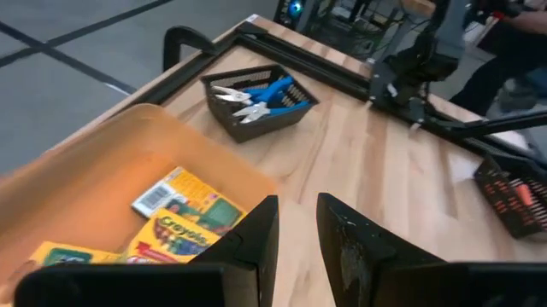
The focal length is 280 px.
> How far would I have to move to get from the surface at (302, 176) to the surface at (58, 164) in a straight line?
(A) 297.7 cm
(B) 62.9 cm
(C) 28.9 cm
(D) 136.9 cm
C
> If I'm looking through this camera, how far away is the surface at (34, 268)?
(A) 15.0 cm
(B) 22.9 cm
B
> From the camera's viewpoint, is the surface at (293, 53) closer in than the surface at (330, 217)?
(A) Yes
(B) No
B
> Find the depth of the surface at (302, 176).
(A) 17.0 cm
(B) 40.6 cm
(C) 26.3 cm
B
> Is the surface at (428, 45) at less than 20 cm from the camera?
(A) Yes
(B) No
B
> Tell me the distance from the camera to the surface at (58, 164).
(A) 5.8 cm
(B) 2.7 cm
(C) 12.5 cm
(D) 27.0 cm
D
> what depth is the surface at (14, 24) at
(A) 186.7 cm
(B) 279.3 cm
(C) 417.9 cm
A
